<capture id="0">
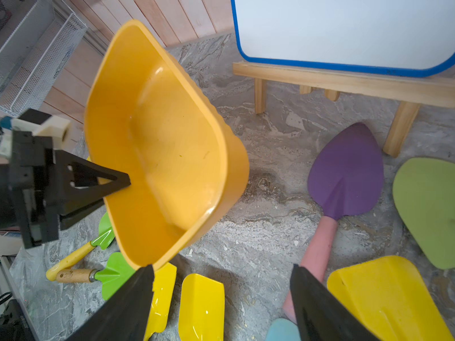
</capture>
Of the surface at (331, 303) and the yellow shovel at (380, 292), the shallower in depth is the surface at (331, 303).
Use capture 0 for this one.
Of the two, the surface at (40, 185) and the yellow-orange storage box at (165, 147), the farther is the yellow-orange storage box at (165, 147).
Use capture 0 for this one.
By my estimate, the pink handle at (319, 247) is 20 cm from the camera.
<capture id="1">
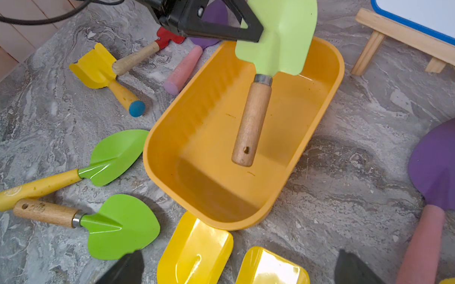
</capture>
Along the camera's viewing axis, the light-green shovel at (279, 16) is 24 cm out.
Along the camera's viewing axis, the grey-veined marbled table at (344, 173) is 30 cm out.
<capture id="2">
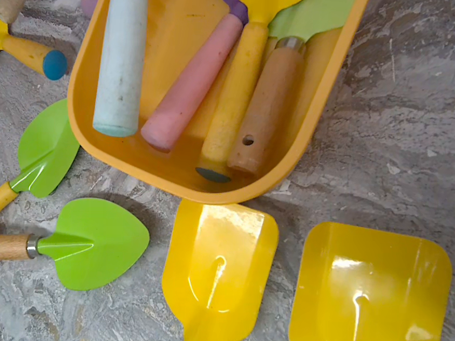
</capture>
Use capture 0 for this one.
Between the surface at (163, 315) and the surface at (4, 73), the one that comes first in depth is the surface at (163, 315).
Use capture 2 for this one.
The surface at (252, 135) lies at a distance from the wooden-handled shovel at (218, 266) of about 9 cm.
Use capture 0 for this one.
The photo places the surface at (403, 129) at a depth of 20 cm.
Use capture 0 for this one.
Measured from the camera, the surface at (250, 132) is 32 cm away.
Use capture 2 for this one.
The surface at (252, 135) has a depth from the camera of 23 cm.
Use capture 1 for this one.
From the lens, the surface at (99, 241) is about 33 cm away.
